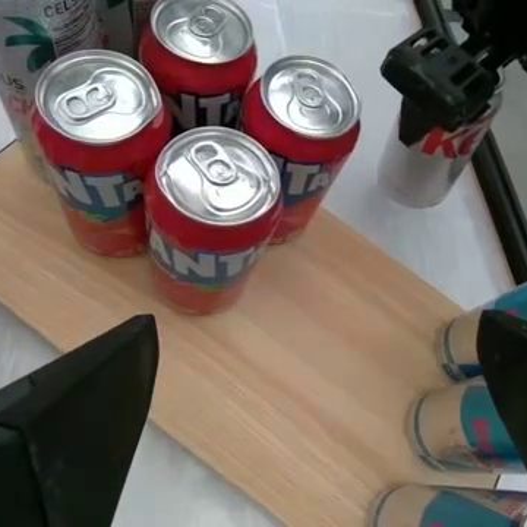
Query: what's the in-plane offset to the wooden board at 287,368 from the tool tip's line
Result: left 0.0 cm / down 12.4 cm
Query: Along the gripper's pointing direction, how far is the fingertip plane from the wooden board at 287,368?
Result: approximately 18.0 cm
